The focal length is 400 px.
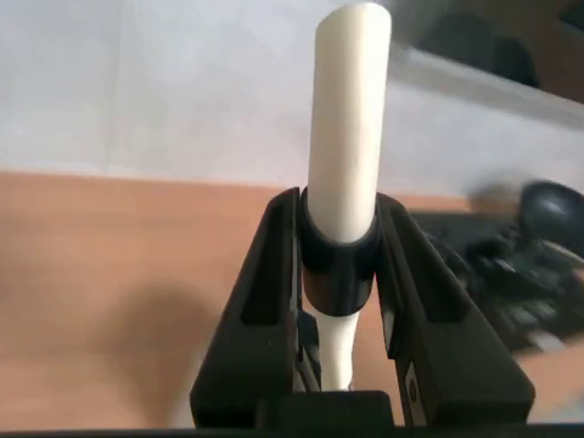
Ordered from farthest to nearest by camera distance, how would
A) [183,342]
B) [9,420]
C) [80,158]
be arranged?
[80,158], [183,342], [9,420]

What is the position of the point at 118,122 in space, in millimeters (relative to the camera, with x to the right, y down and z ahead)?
(-303, -169, 705)

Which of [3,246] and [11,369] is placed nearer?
[11,369]

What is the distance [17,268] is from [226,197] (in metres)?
0.378

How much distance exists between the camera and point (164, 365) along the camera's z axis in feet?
1.729

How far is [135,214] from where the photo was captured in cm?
69.3

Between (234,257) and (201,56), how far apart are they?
0.346m

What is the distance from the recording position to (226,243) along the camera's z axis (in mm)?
727

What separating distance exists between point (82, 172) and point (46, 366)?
386mm

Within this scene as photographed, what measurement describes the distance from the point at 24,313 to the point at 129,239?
184mm

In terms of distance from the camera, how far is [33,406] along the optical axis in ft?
1.451

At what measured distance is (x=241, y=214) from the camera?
0.798m

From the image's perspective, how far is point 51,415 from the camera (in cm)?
44.3

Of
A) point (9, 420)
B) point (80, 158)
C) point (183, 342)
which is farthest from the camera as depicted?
point (80, 158)

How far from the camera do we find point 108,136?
72.0 cm

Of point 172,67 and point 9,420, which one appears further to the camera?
point 172,67

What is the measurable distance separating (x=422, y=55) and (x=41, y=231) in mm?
675

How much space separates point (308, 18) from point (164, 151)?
363mm

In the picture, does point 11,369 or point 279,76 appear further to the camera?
point 279,76

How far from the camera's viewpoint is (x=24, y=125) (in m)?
0.654

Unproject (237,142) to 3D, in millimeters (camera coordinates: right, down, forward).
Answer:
(-112, -158, 834)

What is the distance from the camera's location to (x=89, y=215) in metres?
0.655

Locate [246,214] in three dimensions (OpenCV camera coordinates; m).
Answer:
(-0.091, -0.008, 0.805)
